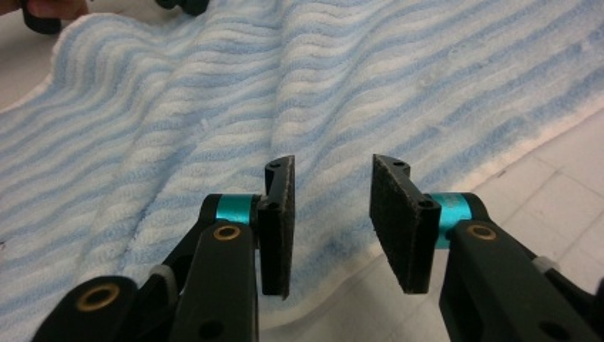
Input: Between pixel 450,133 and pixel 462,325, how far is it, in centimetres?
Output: About 9.5 cm.
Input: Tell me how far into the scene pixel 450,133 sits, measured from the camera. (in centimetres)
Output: Pixel 450,133 sits about 13.9 cm away.
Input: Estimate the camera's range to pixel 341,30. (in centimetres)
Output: About 19.0 cm.
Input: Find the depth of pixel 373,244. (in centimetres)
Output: 12.0 cm from the camera.
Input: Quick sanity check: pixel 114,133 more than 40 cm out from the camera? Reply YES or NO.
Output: NO
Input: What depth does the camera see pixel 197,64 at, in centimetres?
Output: It's roughly 19.9 cm from the lens.
